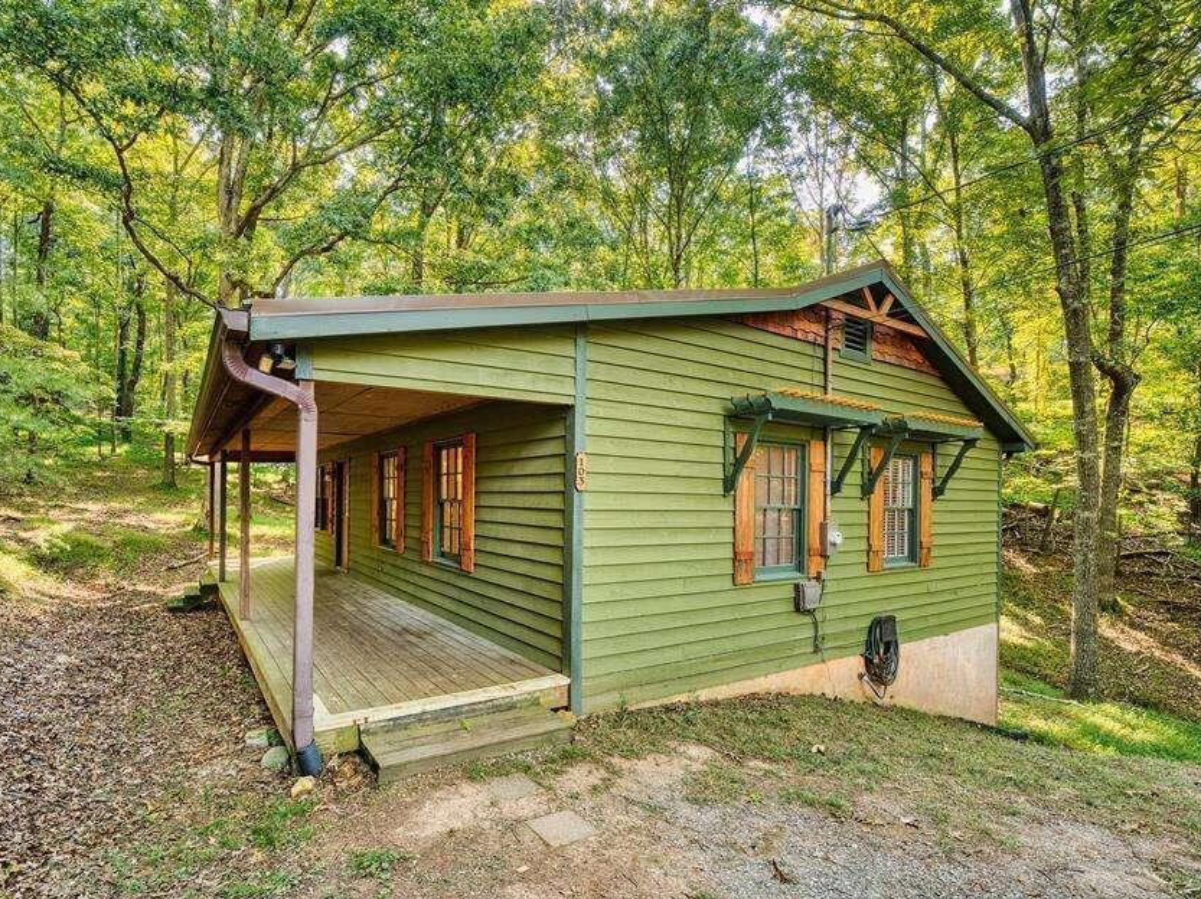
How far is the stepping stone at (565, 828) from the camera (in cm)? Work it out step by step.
Edges: (528, 823), (594, 832)
Physical span ≈ 35.1 cm
Span in pixels = √((594 − 528)² + (832 − 823)²) = 67 px
Focal length ≈ 610 px
Depth = focal length × physical span ÷ span in pixels = 610 × 35.1 ÷ 67 = 319.6 cm
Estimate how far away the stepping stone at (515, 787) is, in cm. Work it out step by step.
Edges: (487, 792), (538, 785)
Physical span ≈ 30.1 cm
Span in pixels = √((538 − 487)² + (792 − 785)²) = 51 px
Depth = focal length × physical span ÷ span in pixels = 610 × 30.1 ÷ 51 = 360.0 cm
